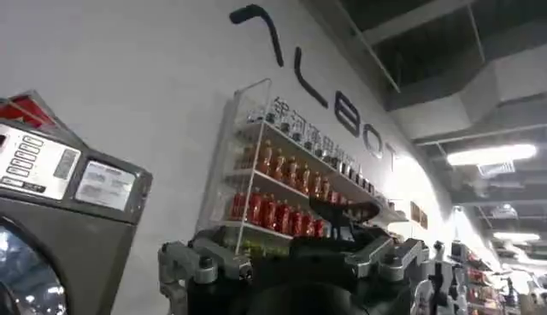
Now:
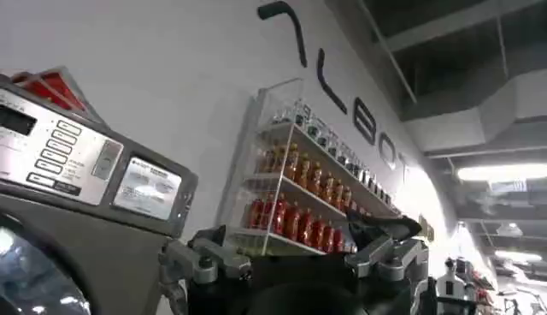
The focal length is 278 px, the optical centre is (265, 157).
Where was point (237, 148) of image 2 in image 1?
[219, 148]
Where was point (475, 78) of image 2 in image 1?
[455, 64]
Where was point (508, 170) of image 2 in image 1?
[496, 153]
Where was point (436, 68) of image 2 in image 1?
[416, 57]
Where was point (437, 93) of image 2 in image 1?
[419, 82]
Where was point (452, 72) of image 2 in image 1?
[432, 60]
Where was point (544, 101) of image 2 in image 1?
[522, 82]
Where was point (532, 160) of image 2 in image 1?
[518, 141]
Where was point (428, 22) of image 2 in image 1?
[404, 13]
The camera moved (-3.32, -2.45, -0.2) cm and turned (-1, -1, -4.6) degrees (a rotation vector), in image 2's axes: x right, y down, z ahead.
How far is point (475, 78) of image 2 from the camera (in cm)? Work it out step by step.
Same point in image 1: (455, 64)
Lens distortion: small
With the camera's turn undone = (455, 64) rotated by (1, 1, 4.6) degrees = (471, 73)
Parallax in y = 73 − 78 = -5 px, too small to triangulate
Estimated depth ≈ 188.6 cm
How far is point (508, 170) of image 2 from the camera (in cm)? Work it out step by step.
Same point in image 1: (496, 153)
Lens distortion: small
With the camera's turn undone = (496, 153) rotated by (1, 1, 4.6) degrees = (504, 167)
Parallax in x = 504 − 508 = -4 px, too small to triangulate
Estimated depth ≈ 216.7 cm
